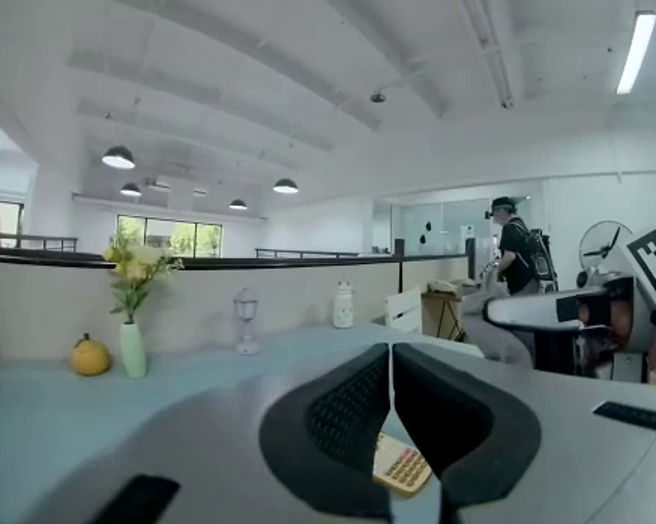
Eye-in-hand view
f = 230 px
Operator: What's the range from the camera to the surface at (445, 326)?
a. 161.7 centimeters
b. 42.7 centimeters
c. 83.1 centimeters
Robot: a
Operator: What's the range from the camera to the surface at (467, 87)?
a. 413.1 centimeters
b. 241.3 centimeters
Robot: b
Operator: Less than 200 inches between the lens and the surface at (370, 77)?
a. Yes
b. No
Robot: a
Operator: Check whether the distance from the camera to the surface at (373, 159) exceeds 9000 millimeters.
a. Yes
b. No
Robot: b
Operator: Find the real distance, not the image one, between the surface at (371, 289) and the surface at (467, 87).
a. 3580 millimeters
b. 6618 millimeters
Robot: a
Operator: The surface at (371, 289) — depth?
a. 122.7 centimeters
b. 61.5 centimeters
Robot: a
